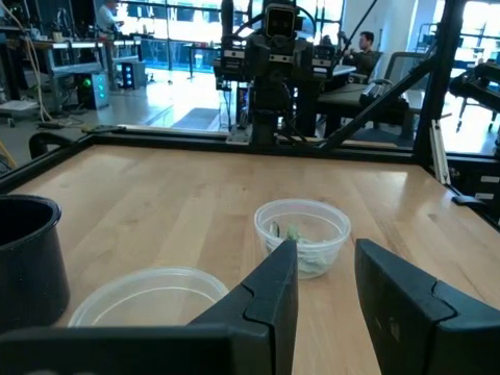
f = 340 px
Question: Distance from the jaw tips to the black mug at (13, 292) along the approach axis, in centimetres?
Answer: The remaining forward travel before the fingers are even with the black mug at (13, 292) is 10.9 centimetres.

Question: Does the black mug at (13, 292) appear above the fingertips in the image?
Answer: No.

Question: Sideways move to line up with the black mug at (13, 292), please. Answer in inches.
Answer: Laterally, the black mug at (13, 292) lies away from the gripper tips by 8.6 inches left.

